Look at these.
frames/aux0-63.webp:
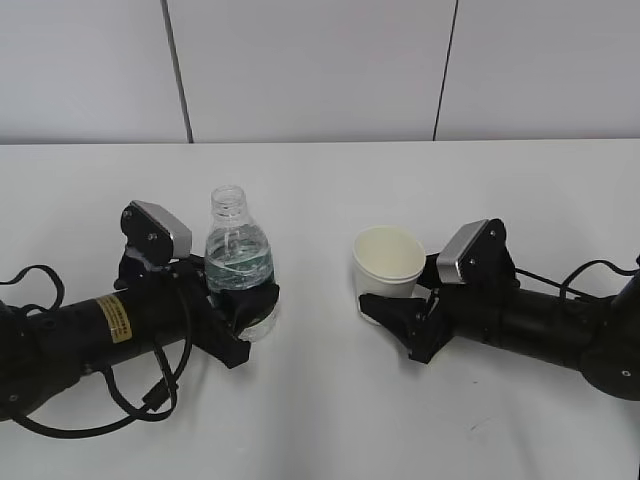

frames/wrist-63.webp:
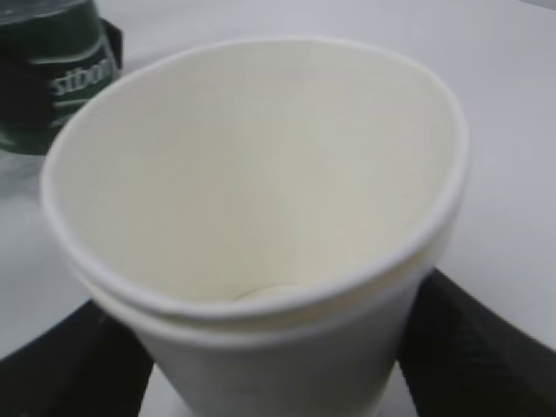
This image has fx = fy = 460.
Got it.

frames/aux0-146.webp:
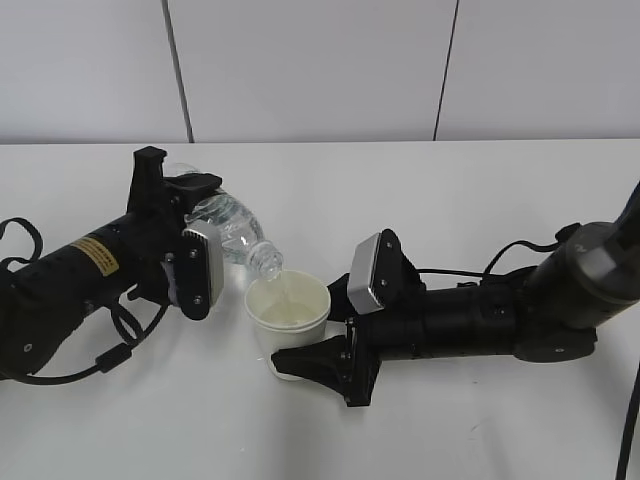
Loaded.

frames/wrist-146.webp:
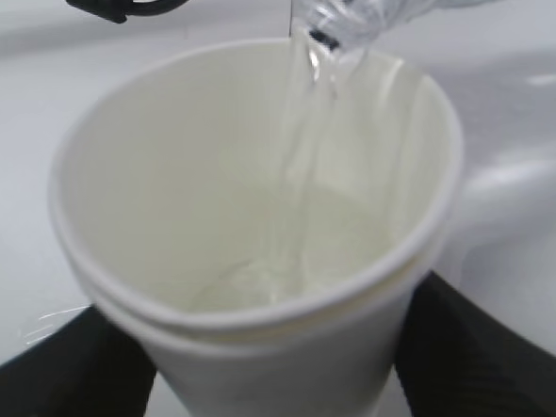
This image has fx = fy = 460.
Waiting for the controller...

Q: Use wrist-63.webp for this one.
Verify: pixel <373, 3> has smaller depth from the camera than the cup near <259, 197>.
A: no
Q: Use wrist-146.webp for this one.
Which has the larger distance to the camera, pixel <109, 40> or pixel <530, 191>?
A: pixel <109, 40>
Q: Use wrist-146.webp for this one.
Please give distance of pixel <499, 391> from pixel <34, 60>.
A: 396 mm
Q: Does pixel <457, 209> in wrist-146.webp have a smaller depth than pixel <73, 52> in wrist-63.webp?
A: no
